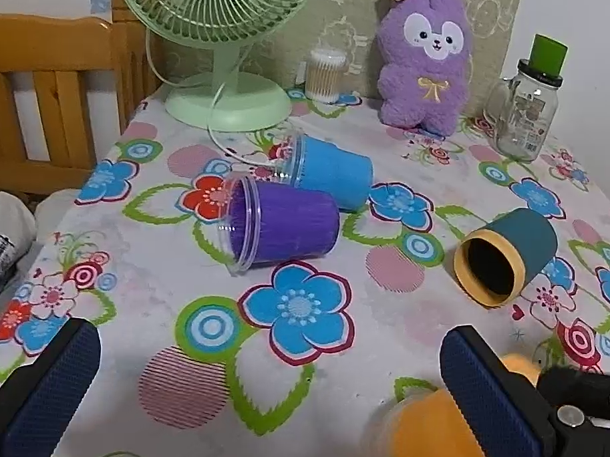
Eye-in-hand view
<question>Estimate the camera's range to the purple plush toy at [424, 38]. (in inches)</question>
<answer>It's 20 inches away.</answer>
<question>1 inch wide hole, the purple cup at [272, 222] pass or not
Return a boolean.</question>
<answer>False</answer>
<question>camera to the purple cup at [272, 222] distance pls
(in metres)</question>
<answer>I'd estimate 0.29 metres.</answer>
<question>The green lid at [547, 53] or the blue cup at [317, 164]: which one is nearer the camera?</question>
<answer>That's the blue cup.</answer>
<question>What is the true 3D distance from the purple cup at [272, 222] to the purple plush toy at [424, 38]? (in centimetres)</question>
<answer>roughly 38 centimetres</answer>
